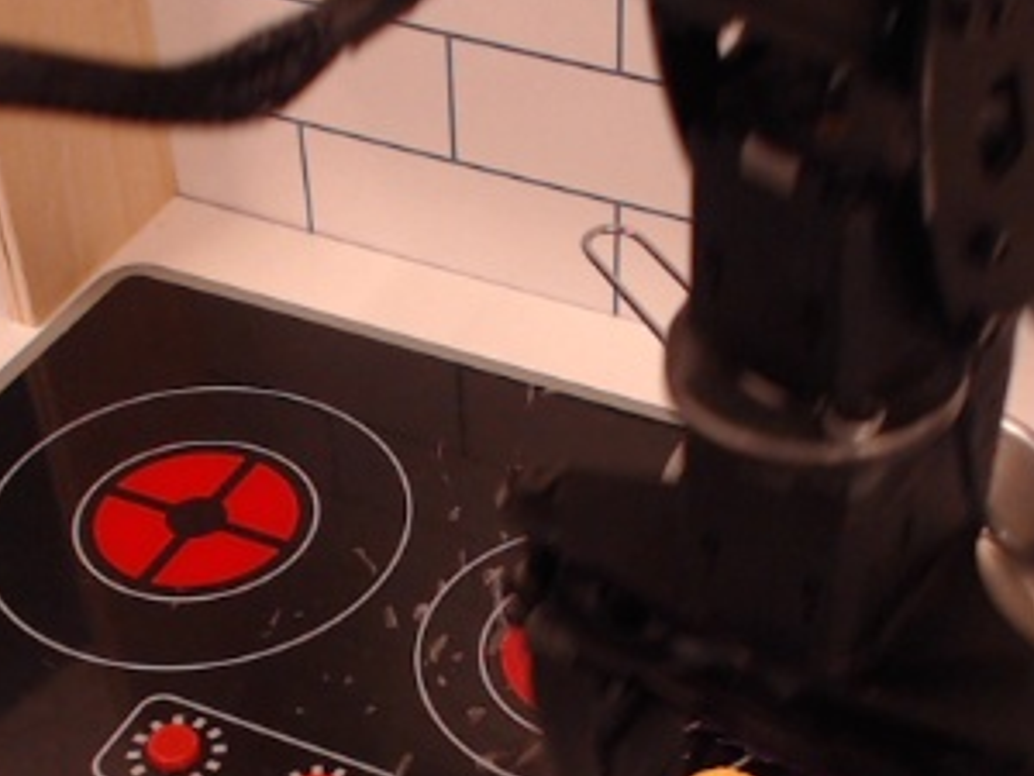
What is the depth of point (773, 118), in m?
0.253
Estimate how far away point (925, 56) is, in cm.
22.2
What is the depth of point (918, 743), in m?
0.313
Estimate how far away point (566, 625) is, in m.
0.327
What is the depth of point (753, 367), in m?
0.271
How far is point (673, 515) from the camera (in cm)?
32.2
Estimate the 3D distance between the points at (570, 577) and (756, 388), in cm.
6.7
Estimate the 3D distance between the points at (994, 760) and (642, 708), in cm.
6.8
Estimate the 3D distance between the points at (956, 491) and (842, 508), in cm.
3.7
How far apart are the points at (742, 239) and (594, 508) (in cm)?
7.2
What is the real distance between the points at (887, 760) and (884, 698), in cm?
1.8
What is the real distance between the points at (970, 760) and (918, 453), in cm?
4.6
